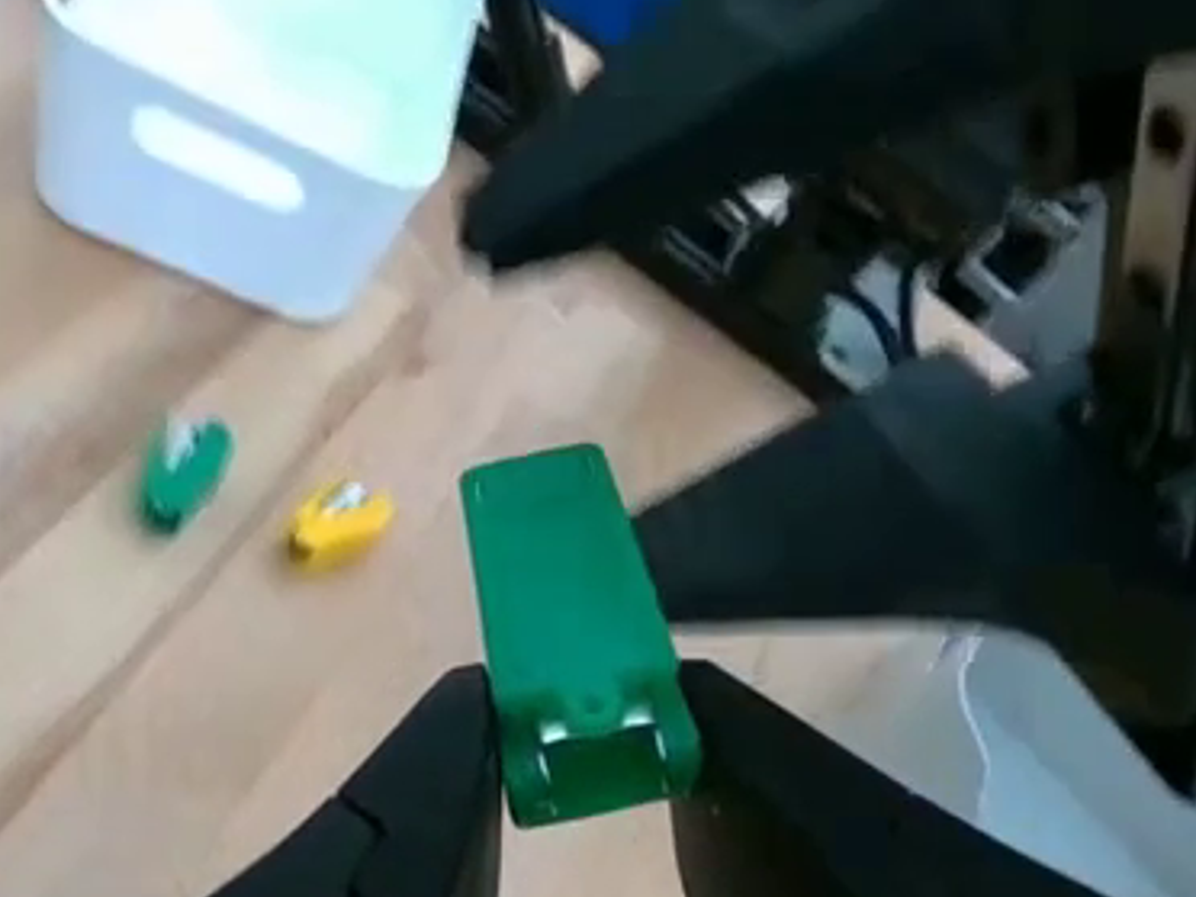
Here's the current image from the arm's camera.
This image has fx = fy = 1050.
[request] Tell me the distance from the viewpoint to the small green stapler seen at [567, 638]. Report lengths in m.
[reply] About 0.094 m.
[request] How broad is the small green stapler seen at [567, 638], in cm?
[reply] About 1.6 cm across.
